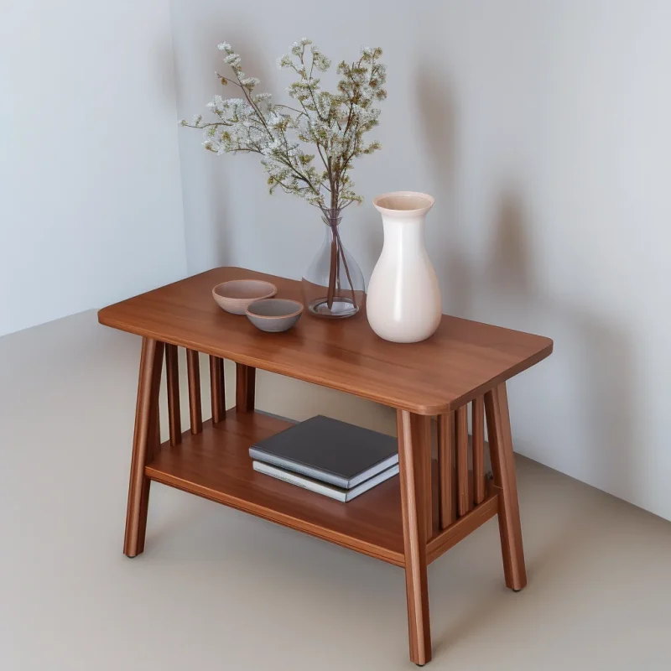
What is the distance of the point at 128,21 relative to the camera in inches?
142

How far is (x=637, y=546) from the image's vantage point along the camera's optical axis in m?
2.13

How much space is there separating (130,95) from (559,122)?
6.91ft

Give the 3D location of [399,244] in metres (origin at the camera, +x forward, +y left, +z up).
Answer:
(1.81, -0.13, 0.19)

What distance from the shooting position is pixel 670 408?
212 centimetres

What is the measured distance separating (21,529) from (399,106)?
1.58 m

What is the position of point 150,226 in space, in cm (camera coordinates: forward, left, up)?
(388, 81, 47)

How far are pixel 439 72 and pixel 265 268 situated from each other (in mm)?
1213

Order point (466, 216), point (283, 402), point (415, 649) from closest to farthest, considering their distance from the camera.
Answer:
point (415, 649)
point (466, 216)
point (283, 402)

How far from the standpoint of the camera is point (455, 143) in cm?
249

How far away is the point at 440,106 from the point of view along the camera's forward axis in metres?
2.51

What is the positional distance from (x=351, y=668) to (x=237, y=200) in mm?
2148

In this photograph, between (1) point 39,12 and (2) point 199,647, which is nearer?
(2) point 199,647

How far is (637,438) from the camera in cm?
223

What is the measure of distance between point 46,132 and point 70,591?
209cm

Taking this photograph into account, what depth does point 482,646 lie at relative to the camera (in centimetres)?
182

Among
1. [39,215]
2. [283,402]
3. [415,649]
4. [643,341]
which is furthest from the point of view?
[39,215]

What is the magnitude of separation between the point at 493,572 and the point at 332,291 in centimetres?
75

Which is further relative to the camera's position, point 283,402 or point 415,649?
point 283,402

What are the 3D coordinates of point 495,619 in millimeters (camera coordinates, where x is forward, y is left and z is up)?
(1896, -341, -605)

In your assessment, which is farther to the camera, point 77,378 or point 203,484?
point 77,378

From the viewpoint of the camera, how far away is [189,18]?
356 centimetres

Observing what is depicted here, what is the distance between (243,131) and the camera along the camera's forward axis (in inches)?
77.3
